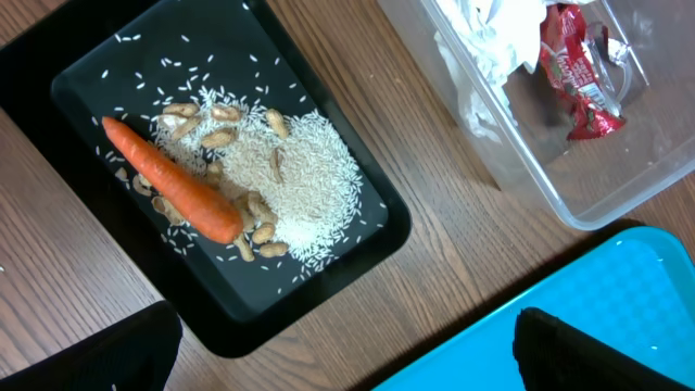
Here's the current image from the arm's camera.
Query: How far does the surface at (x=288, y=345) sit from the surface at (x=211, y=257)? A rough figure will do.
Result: 10 centimeters
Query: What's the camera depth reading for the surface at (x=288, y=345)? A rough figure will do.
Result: 32 centimeters
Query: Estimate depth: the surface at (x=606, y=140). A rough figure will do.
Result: 31 centimeters
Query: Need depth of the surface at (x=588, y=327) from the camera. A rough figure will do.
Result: 33 centimeters
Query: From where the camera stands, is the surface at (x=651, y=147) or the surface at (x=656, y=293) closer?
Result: the surface at (x=651, y=147)
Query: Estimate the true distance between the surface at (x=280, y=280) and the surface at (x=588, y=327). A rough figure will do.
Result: 29 centimeters
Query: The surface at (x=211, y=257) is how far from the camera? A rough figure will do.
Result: 30 centimeters
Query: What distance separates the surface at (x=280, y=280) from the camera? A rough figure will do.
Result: 30 centimeters
